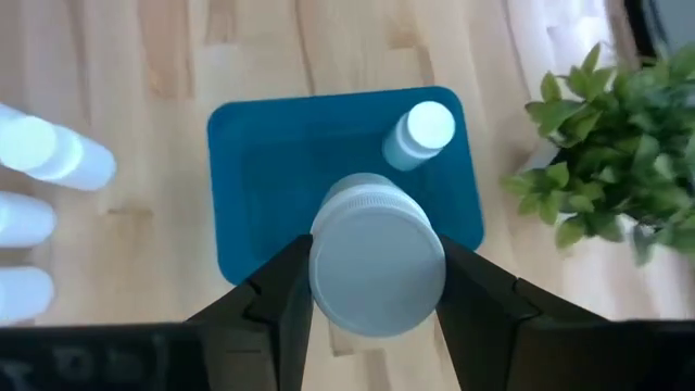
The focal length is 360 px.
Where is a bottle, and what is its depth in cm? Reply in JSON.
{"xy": [45, 151], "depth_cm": 22.7}
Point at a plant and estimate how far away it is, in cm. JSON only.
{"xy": [621, 131], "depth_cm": 22.2}
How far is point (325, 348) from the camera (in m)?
0.296
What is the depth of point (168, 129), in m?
0.306
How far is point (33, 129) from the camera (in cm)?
22.7
